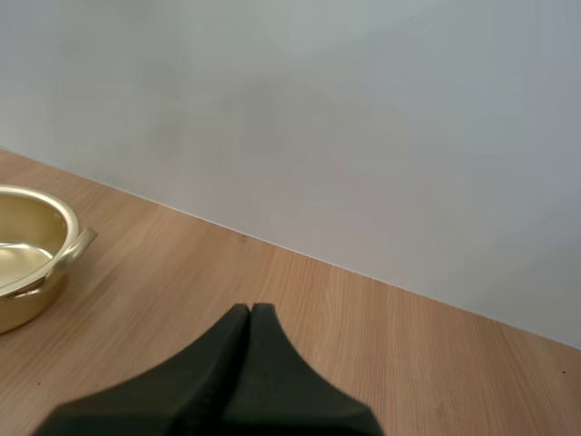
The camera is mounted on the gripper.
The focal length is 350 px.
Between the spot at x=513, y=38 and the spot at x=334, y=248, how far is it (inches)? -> 12.0 inches
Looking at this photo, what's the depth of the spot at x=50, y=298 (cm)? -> 33.1 centimeters
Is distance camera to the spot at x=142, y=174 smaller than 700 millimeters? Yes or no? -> yes
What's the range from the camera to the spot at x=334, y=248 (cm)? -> 49.0 centimeters
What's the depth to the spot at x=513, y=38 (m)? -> 0.321 meters
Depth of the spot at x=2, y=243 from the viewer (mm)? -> 381 millimeters
